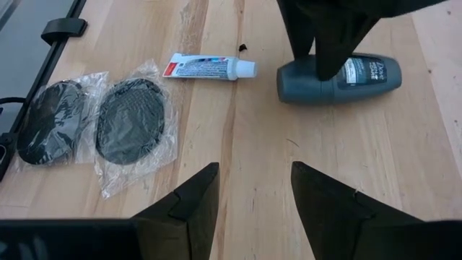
Operator: Where is the dark grey roll-on bottle located with respect to the camera? Answer as x, y, z in cm, with axes x right, y down, z forward.
Robot: (9.0, -4.5, 19.7)
Operator: What are the coordinates, in cm, of the thin white tube in a camera-centered frame with axes x right, y down, z forward?
Robot: (-2.5, -6.5, 24.1)
